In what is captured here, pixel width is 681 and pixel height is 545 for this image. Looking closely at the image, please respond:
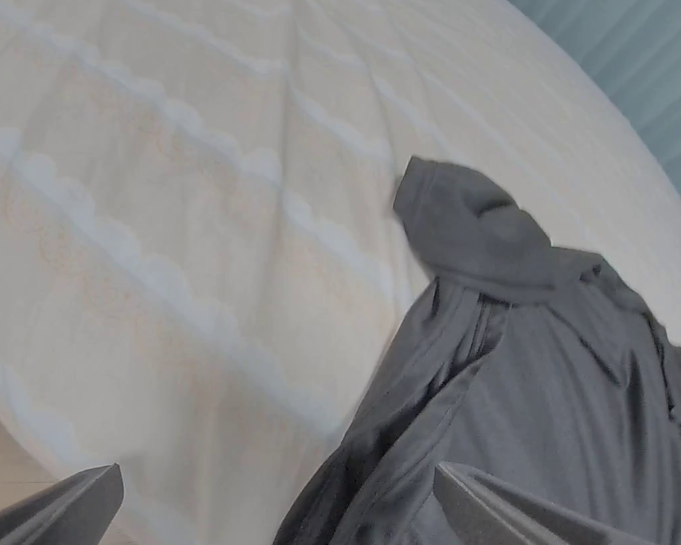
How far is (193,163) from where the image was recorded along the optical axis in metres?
0.16

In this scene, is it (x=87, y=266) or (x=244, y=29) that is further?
(x=244, y=29)

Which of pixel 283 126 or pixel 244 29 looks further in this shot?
pixel 244 29

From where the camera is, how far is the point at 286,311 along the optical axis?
151 millimetres

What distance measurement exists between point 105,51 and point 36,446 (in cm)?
22.7

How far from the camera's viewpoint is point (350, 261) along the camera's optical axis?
7.05 inches

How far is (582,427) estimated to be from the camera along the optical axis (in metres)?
0.20

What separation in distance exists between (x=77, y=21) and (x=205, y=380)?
0.857ft

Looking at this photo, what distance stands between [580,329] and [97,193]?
323mm

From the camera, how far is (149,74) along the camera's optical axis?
0.17 meters

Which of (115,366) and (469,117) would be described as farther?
(469,117)

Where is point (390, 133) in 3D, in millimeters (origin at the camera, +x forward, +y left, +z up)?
(241, -37, 98)

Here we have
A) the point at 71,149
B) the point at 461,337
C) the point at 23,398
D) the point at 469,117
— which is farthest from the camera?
the point at 469,117

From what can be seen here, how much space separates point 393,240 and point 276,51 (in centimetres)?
16.6

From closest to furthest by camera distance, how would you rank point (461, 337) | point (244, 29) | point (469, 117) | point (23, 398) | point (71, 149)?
point (23, 398)
point (71, 149)
point (461, 337)
point (244, 29)
point (469, 117)

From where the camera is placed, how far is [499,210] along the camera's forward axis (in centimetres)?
21.2

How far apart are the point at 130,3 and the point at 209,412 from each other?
29.7cm

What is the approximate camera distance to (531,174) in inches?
12.64

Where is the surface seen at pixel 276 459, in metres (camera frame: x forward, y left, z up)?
(0.125, 0.024, -0.075)

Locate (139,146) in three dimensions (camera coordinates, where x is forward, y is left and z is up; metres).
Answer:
(0.151, 0.098, 0.066)

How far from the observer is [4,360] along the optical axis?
0.312ft

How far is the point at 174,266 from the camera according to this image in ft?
0.45

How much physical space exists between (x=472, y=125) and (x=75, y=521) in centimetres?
36.6
